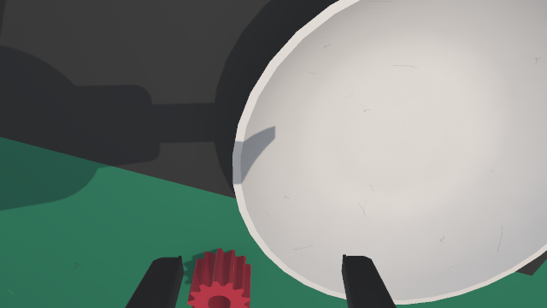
> Let me know the depth of pixel <502, 122>. (Unit: centimeters)
18.2 centimeters.
> Which has the larger depth value, the gear at <221, 281> or pixel <501, 71>?
The gear at <221, 281> sits farther back.
> Say the depth of the bowl at <401, 145>. (Unit: centimeters)
Around 19.1 centimeters.
> From where this photo was taken, how far away is pixel <172, 110>? (Unit: centimeters)
Somewhere near 18.4 centimeters.
> Can you measure the bowl at <401, 145> to the gear at <221, 281>? (Unit: centimeters)
Around 11.0 centimeters.
> Where along the depth axis is pixel <170, 211>, counting from the camera? (Unit: centimeters)
That's 21.2 centimeters.
> Using depth, how far is pixel <501, 71> from pixel <205, 222>? (Unit: centimeters)
15.3 centimeters
